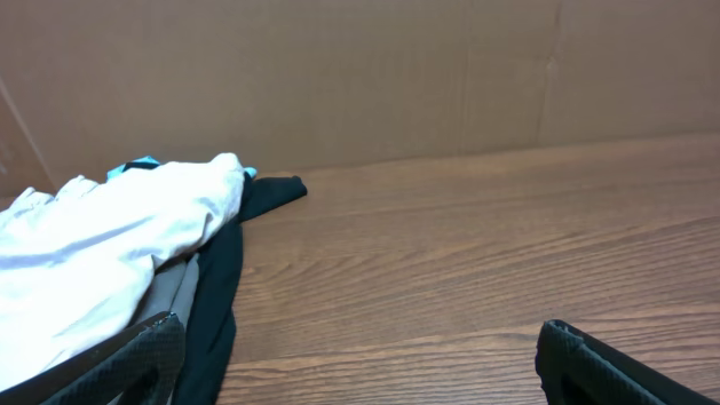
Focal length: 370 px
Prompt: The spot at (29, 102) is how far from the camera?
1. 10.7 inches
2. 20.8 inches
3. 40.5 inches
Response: 2

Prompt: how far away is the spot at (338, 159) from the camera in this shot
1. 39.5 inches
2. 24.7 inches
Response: 2

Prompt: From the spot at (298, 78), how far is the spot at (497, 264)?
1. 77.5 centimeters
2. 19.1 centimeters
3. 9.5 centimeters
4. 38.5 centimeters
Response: 4

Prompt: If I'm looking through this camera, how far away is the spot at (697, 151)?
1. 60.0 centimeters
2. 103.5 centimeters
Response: 1

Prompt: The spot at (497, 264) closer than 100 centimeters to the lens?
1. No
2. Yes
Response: 2

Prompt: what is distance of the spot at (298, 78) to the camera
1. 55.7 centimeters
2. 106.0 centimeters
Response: 1

